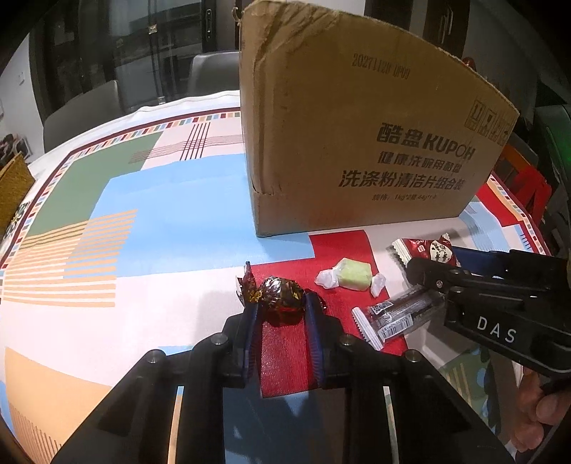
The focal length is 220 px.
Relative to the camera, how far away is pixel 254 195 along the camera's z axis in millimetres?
129

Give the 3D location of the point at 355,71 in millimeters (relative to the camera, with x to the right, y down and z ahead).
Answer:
(32, -75, 71)

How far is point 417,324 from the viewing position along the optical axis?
0.385ft

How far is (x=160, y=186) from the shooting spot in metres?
0.20

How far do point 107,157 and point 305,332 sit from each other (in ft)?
1.23

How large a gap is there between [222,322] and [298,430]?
7.9 centimetres

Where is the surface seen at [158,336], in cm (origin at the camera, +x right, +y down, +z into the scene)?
(-7.7, 5.9, 11.2)

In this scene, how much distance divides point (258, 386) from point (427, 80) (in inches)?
7.41

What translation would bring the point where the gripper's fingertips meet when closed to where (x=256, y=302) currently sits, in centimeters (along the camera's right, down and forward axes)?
(-1.3, -0.5, -2.4)

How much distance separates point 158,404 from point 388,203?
178 millimetres

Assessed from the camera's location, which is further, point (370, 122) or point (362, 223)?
point (362, 223)

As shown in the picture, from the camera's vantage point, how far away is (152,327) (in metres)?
0.12

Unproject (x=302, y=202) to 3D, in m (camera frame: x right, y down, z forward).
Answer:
(0.012, -0.025, 0.137)

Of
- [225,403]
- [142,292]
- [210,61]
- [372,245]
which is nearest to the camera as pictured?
[225,403]

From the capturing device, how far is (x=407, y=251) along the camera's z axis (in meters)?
0.14

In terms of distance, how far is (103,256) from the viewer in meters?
0.14

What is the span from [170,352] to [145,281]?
0.184ft

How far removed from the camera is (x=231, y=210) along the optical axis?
0.585ft

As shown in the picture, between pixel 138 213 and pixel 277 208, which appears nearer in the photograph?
pixel 277 208

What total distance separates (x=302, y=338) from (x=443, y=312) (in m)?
0.11

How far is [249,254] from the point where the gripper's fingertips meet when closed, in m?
0.04

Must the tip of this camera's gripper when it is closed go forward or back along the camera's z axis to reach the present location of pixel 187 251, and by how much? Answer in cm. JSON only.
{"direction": "forward", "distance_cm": 2.1}

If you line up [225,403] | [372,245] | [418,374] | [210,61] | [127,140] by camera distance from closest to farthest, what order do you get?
[418,374], [225,403], [372,245], [127,140], [210,61]

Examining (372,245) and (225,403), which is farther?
(372,245)

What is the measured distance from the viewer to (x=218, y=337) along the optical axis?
0.253 ft

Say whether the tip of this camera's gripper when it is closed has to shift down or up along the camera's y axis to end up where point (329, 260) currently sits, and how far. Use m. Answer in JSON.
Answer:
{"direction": "up", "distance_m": 0.022}

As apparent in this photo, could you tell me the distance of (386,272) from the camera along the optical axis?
0.15m
